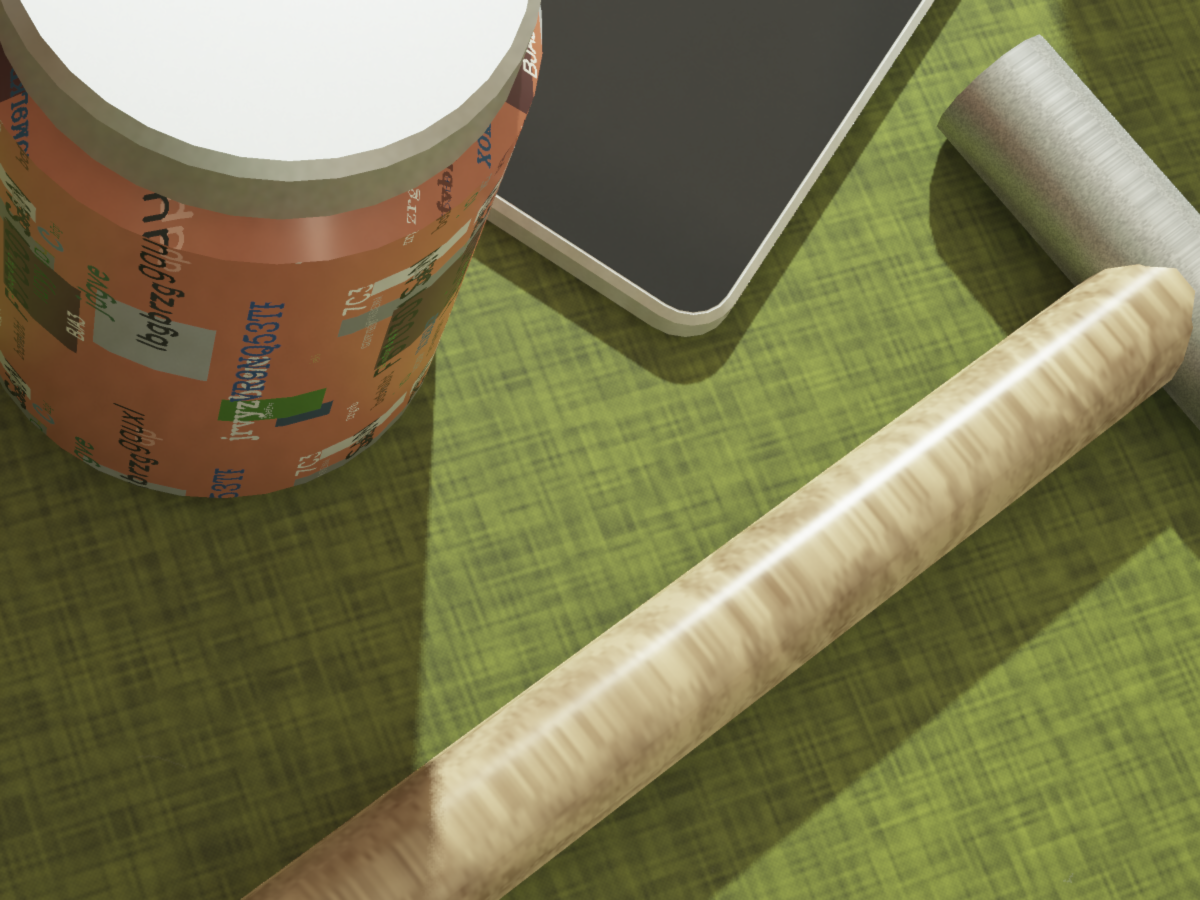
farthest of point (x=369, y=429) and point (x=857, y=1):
Point (x=857, y=1)
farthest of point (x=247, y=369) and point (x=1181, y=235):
Point (x=1181, y=235)
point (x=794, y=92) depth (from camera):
48.0 cm
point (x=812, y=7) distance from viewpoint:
48.9 cm
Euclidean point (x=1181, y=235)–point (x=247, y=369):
18.8 cm
